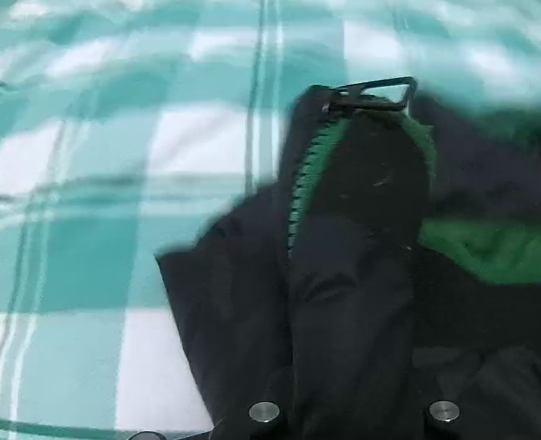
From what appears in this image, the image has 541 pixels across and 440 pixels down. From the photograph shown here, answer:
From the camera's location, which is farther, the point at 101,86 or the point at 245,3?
the point at 245,3

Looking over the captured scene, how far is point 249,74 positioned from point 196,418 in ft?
0.98

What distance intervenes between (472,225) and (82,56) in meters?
0.43

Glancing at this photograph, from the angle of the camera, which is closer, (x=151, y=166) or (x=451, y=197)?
(x=451, y=197)

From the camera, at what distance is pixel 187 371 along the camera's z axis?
0.684ft

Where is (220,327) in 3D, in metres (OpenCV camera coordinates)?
(-0.026, 0.052, 0.185)

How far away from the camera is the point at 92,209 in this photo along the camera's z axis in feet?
0.87

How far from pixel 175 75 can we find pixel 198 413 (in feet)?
0.97

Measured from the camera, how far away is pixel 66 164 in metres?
0.29

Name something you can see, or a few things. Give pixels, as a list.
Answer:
- green zipper teeth (306, 159)

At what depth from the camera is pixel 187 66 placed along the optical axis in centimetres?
36.9

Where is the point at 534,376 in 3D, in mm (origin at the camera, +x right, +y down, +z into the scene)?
(149, 92, 175)

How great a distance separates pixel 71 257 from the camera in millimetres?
246

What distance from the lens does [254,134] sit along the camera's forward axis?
311 millimetres

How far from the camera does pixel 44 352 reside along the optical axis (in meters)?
0.21

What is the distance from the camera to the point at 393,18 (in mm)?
482

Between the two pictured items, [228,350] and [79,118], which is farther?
[79,118]

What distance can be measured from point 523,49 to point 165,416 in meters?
0.65
